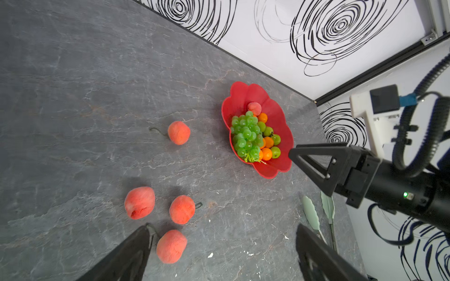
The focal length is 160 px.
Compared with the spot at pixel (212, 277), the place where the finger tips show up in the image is higher.
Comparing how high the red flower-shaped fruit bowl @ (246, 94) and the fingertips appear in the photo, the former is higher.
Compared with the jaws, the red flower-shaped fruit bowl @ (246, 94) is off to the right.
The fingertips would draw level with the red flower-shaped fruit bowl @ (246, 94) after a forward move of 39.5 cm.
